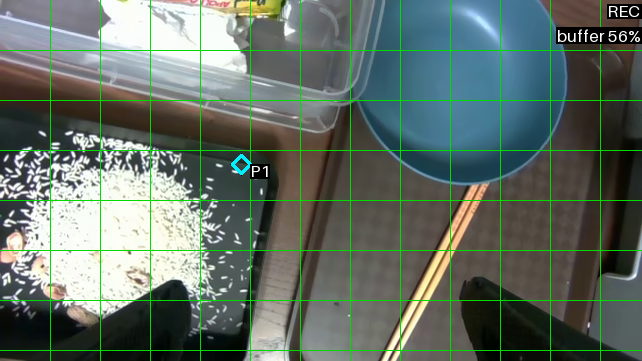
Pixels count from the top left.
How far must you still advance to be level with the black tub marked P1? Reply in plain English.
It's 21.0 cm.
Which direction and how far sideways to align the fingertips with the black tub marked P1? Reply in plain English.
Approximately 7.7 cm to the left.
